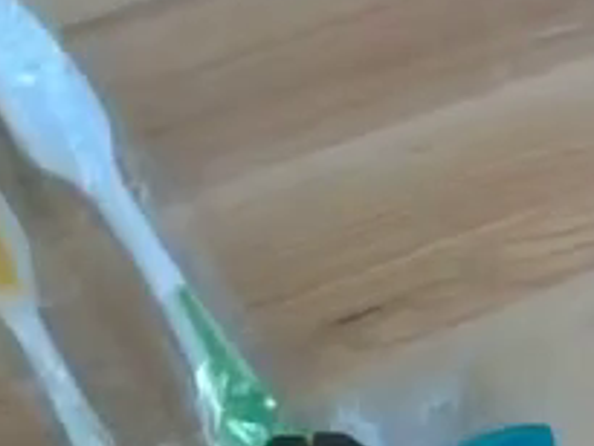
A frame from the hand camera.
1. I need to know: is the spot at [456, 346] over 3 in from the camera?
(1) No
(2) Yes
2
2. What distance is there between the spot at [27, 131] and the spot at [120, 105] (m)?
0.016 m.
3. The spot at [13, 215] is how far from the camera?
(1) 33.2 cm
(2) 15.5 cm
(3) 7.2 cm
2
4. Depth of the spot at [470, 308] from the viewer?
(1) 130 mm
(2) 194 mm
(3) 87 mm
2
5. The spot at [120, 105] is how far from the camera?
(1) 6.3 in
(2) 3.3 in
1
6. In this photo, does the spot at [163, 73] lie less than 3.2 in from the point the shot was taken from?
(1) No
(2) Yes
1
